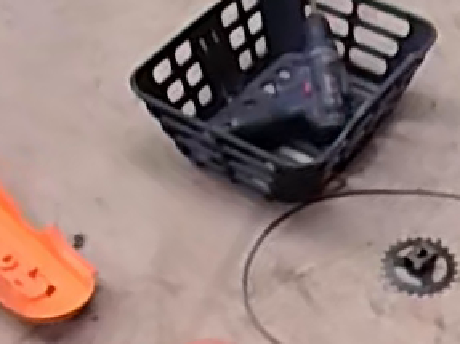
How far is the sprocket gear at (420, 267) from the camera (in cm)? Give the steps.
Edges: (383, 267), (457, 267)
Real size ≈ 8.6 cm
Apparent size = 457 − 383 = 74 px
Focal length ≈ 930 px
Distance = focal length × real size ÷ apparent size = 930 × 8.6 ÷ 74 = 108.1 cm
